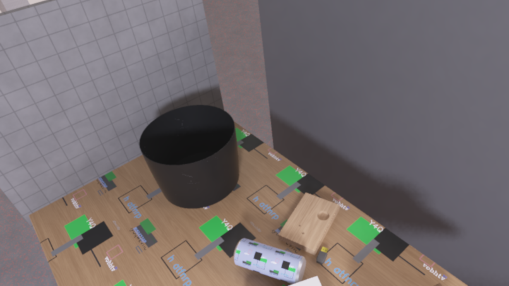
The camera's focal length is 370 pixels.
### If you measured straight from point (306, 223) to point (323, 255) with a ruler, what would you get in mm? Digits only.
78

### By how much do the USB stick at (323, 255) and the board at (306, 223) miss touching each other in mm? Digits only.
6

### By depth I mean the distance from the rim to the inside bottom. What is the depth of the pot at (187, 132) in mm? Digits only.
150

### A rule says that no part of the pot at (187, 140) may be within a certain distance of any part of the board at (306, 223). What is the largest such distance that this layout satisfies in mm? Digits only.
167

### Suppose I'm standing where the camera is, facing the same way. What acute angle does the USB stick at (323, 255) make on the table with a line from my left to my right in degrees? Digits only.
62

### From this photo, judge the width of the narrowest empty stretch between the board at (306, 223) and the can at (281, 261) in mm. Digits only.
32

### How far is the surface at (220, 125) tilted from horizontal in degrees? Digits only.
87

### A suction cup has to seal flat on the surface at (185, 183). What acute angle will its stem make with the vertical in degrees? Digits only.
86

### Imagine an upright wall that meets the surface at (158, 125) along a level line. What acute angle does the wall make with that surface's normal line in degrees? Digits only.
88

